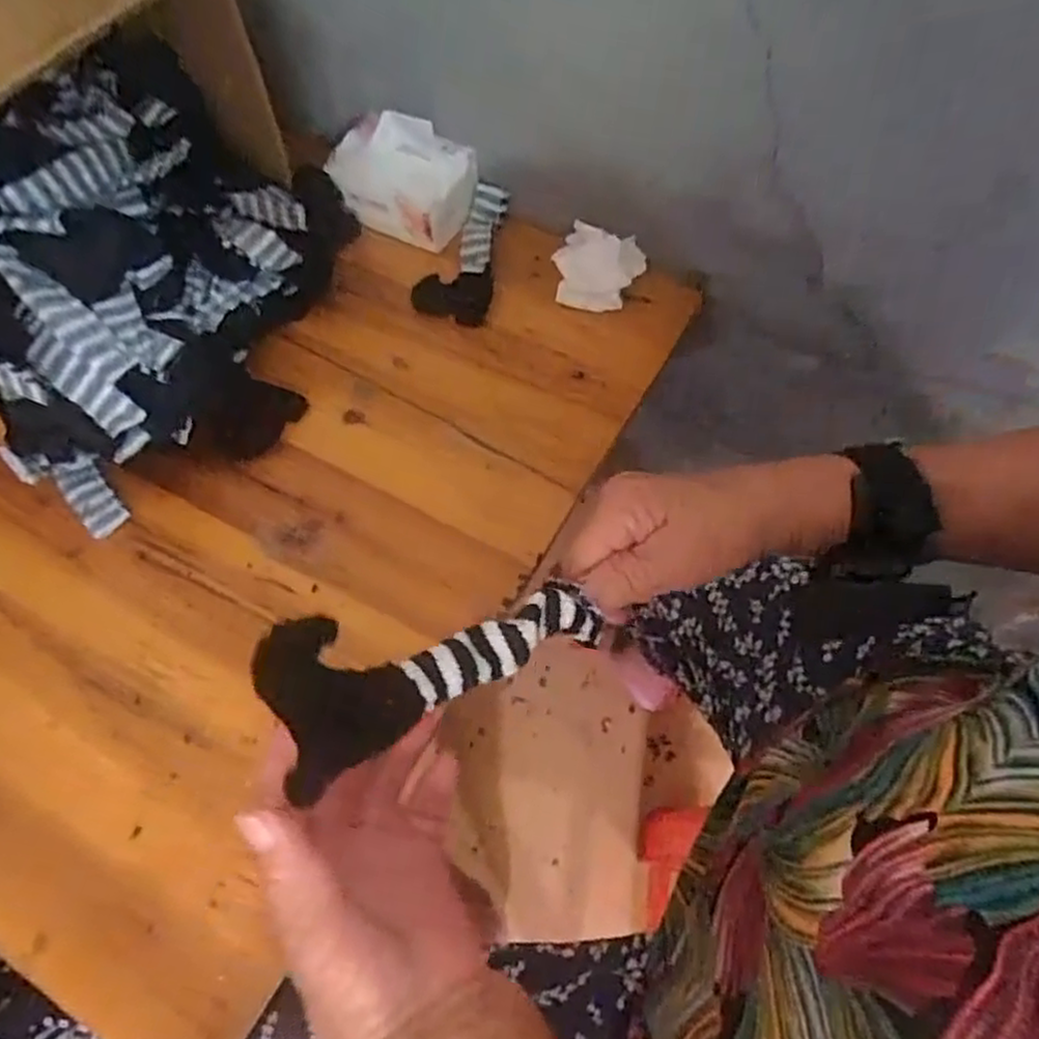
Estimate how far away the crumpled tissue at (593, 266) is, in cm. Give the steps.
Edge pixels: (551, 260), (646, 260)
Physical size ≈ 9.3 cm
Size in the image = 646 − 551 = 95 px
Focal length ≈ 760 px
Distance = focal length × physical size ÷ size in the image = 760 × 9.3 ÷ 95 = 74.4 cm
